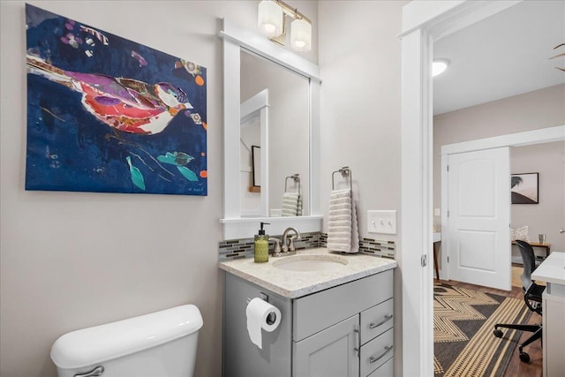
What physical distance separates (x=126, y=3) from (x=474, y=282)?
15.6ft

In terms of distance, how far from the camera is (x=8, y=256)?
89 centimetres

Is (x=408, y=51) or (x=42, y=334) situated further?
(x=408, y=51)

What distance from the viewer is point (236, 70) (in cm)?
145

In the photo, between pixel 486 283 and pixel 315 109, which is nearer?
pixel 315 109

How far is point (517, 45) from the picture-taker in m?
2.47

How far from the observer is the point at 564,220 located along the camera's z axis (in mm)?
3932

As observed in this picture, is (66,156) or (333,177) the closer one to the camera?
(66,156)

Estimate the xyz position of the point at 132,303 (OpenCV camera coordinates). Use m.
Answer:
(-0.61, 0.47, 1.11)

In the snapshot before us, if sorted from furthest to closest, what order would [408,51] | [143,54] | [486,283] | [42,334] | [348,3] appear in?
[486,283], [348,3], [408,51], [143,54], [42,334]

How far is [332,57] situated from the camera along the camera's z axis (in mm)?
1799

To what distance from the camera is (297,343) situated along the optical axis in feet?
3.18

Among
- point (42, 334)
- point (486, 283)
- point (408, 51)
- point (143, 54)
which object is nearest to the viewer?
point (42, 334)

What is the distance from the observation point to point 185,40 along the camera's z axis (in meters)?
1.29

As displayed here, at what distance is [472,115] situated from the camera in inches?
156

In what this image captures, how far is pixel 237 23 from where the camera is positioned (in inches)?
58.1

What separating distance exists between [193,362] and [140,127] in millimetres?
981

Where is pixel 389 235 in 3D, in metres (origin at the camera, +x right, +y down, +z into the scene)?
(0.58, 0.25, 1.46)

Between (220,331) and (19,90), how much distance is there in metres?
1.26

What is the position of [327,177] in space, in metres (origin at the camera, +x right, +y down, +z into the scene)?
(0.30, -0.07, 1.82)

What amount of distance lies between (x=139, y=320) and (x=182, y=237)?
358mm

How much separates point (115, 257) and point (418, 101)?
5.03ft

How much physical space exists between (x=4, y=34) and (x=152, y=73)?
1.48ft
